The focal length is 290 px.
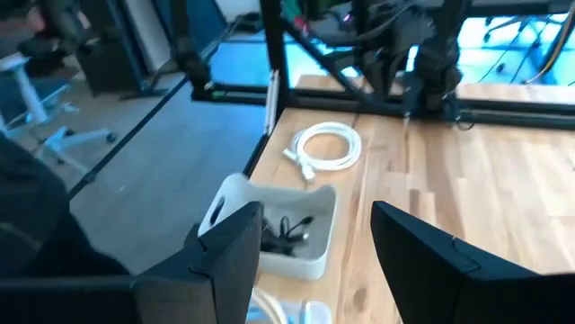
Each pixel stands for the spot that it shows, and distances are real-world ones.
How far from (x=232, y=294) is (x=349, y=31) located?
1.323 feet

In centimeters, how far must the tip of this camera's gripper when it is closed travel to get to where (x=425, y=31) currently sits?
38.4

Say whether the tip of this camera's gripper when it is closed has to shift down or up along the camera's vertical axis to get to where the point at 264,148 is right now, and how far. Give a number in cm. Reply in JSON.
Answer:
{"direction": "up", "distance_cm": 5.3}

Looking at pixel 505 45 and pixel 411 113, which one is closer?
pixel 411 113

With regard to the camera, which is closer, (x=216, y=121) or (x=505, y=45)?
(x=216, y=121)

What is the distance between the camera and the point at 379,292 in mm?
429

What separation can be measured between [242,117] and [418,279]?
224.5 centimetres

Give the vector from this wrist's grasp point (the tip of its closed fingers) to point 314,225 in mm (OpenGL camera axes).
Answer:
(28, -91, -402)

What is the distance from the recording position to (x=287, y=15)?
0.616 metres

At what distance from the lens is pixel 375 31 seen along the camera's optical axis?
0.399m

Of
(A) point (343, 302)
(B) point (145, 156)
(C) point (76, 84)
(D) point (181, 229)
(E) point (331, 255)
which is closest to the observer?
(A) point (343, 302)

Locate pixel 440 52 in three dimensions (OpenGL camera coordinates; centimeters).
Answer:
(30.0, 22.3, -58.7)

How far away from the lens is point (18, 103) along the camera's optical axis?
1.609m

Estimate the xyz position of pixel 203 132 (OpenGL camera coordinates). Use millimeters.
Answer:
(-664, 222, -2164)

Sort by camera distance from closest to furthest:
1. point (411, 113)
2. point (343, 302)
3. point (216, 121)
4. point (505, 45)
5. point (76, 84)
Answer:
point (343, 302) → point (411, 113) → point (216, 121) → point (505, 45) → point (76, 84)

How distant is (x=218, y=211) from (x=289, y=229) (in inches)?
4.97

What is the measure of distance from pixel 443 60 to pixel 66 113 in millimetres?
3050

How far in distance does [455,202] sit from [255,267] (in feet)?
1.735

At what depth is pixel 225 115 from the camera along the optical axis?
7.537 feet

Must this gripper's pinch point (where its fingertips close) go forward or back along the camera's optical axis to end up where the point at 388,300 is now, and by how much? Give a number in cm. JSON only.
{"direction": "forward", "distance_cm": 31.1}

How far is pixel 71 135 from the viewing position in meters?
2.260

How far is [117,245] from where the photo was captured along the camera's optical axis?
1.539 m

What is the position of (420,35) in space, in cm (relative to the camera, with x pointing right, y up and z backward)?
(17.4, 17.2, -39.4)

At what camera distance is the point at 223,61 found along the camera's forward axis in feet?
9.686

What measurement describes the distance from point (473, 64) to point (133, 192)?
2864 mm

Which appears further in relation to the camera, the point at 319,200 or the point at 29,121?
the point at 29,121

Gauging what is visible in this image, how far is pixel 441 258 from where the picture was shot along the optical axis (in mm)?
64
